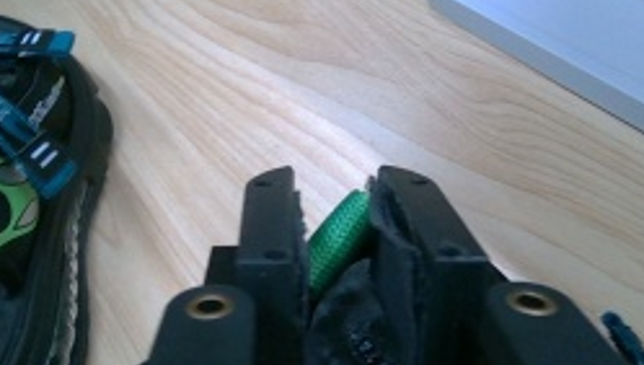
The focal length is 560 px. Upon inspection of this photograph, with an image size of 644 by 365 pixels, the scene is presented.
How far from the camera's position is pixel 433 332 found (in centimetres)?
8.1

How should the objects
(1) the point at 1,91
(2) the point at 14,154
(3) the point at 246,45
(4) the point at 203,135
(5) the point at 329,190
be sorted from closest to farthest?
1. (2) the point at 14,154
2. (1) the point at 1,91
3. (5) the point at 329,190
4. (4) the point at 203,135
5. (3) the point at 246,45

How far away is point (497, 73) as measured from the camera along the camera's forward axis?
0.806ft

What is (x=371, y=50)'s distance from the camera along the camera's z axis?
0.856 feet

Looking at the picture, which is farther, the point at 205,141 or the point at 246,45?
the point at 246,45

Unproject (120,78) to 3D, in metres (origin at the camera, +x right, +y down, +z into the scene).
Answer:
(-0.098, -0.050, 0.265)

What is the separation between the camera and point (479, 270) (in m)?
0.08

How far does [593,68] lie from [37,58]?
215 millimetres

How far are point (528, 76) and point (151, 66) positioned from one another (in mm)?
173

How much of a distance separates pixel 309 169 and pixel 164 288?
7.2 centimetres

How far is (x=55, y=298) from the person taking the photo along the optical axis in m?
0.18

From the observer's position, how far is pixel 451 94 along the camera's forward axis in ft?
0.79

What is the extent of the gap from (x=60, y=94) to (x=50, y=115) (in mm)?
12

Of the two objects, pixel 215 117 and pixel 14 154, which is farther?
pixel 215 117

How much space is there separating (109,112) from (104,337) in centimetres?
10.8

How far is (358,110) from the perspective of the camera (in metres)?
0.24

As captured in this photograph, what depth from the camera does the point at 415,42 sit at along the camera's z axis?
0.856ft

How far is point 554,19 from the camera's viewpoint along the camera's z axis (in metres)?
0.25

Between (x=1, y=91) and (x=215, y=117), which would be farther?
(x=215, y=117)

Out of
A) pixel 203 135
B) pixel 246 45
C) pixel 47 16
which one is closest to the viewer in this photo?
pixel 203 135

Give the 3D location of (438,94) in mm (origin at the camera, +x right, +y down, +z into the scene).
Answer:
(49, -38, 242)

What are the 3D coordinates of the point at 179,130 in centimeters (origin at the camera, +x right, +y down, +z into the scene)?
(-6.3, -2.3, 24.4)

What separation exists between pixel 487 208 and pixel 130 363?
13.8 centimetres
